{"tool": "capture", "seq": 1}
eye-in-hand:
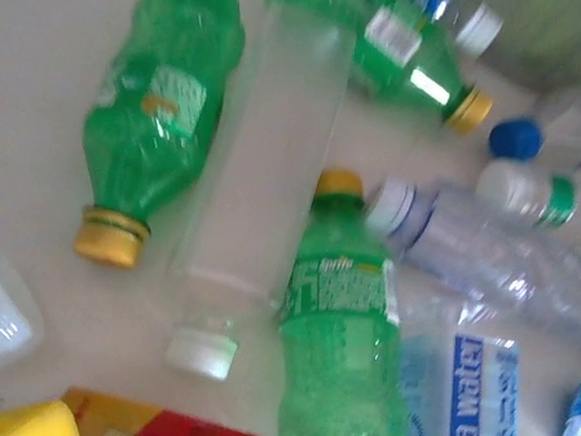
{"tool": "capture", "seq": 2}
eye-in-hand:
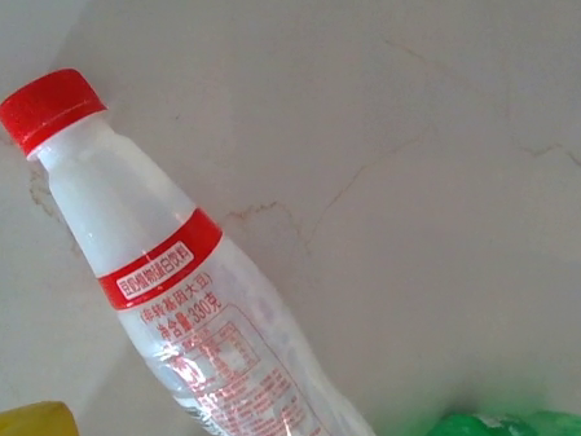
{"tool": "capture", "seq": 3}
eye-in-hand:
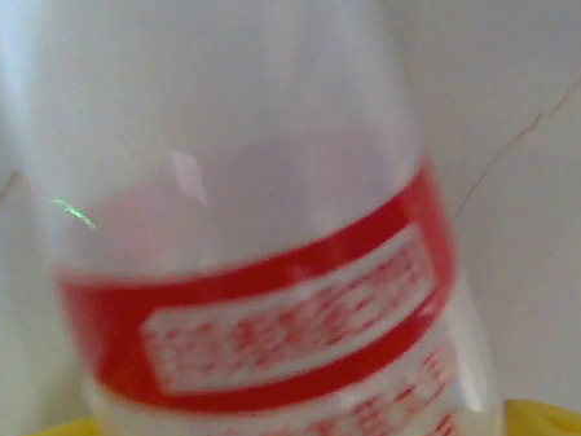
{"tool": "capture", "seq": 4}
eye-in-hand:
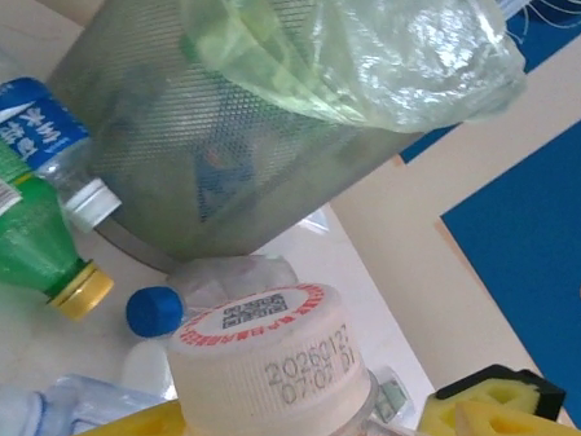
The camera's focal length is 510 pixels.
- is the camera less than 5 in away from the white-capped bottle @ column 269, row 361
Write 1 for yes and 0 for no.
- 1
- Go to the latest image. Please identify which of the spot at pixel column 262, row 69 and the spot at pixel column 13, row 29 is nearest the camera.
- The spot at pixel column 262, row 69
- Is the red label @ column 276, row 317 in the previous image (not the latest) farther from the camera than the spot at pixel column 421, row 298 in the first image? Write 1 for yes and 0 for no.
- 0
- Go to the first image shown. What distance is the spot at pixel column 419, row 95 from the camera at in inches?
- 12.5 in
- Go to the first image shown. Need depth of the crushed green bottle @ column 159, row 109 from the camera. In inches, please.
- 9.5 in
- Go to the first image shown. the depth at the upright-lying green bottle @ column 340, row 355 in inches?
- 9.2 in
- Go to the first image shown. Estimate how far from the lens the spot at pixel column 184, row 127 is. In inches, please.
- 9.7 in
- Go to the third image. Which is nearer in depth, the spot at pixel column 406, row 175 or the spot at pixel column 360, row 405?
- The spot at pixel column 360, row 405
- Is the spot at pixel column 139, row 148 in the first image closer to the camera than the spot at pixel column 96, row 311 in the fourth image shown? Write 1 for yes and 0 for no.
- 1
